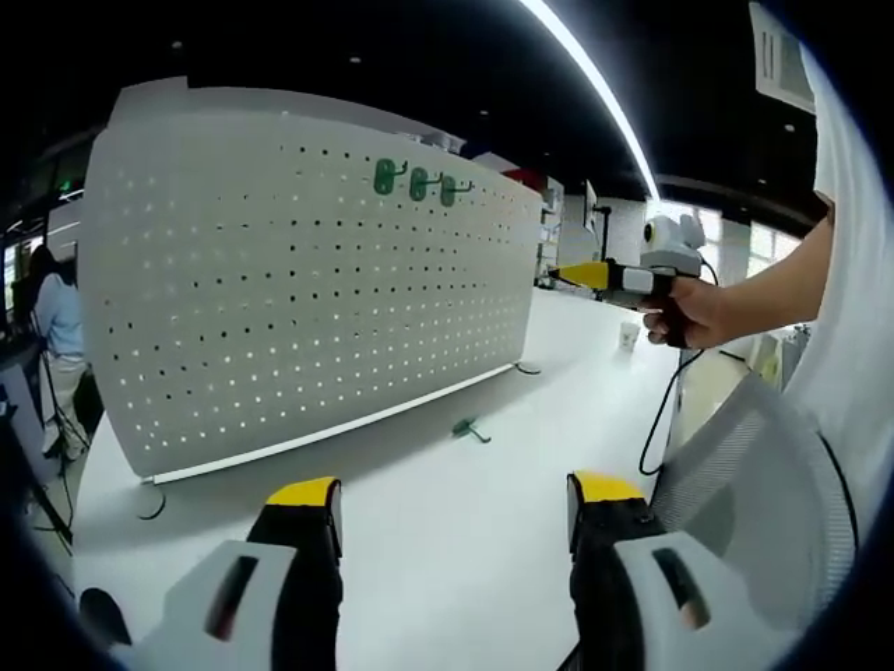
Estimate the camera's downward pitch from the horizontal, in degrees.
~17°

